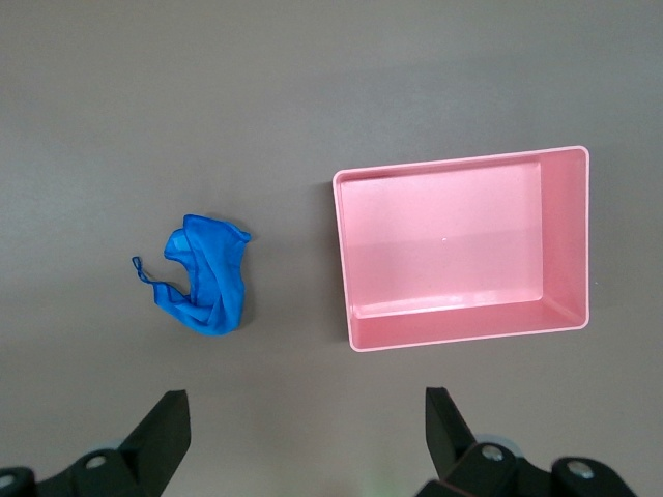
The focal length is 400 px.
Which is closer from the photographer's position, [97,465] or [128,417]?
[97,465]

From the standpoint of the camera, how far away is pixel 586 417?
0.665m

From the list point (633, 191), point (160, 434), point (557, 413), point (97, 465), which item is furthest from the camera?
point (557, 413)

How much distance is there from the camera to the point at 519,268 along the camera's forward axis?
618 mm

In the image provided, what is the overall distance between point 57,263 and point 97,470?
64.7 cm

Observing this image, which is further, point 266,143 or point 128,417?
point 128,417

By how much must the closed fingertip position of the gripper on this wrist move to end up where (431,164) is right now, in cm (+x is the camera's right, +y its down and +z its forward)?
(13.6, -17.0, 35.0)

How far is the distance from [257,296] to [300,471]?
319 mm

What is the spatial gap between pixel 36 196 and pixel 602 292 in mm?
892

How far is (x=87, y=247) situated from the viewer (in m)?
0.622

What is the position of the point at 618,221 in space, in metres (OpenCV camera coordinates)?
(0.437, -0.045, 0.609)

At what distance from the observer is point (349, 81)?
0.577 meters

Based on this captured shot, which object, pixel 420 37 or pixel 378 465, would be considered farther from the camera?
pixel 378 465

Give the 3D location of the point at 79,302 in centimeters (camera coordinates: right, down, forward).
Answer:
(-40.8, 8.5, 63.7)

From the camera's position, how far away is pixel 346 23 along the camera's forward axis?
563mm

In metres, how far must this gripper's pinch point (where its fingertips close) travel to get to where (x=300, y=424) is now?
0.559

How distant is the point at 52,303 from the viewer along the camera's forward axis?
0.637 metres

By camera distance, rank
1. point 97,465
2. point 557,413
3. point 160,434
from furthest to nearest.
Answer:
point 557,413
point 160,434
point 97,465

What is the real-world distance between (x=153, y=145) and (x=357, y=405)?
0.521 m

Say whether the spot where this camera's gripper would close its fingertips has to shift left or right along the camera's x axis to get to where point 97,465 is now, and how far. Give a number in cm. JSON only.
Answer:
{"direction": "left", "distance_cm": 5.0}

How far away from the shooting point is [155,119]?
588mm

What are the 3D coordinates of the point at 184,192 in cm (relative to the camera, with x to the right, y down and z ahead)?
(-22.6, -8.8, 60.7)

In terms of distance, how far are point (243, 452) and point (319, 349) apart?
0.754ft

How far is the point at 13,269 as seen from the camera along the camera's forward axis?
627mm

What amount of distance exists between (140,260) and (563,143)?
26.27 inches

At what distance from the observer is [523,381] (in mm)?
654

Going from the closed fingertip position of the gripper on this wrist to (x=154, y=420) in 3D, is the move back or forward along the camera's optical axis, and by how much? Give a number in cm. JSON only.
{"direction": "back", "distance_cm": 3.9}
